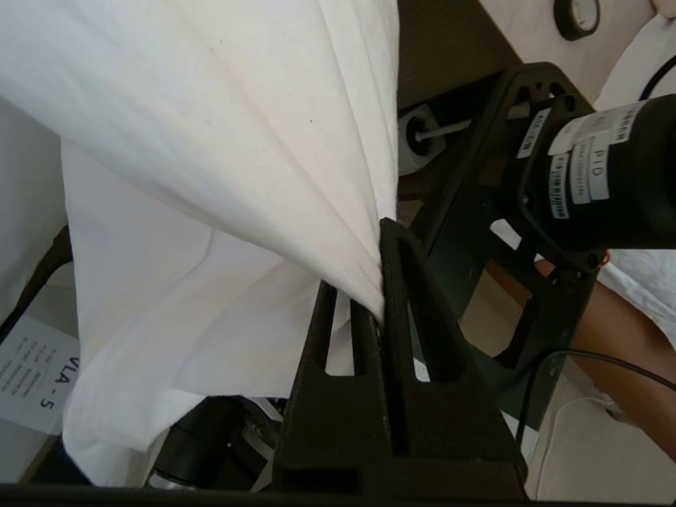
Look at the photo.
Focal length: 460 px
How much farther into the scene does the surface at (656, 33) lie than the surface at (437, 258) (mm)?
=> 305
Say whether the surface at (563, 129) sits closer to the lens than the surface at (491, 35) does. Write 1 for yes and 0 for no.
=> 1
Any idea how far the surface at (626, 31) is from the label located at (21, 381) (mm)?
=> 858
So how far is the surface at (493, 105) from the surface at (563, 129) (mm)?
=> 49
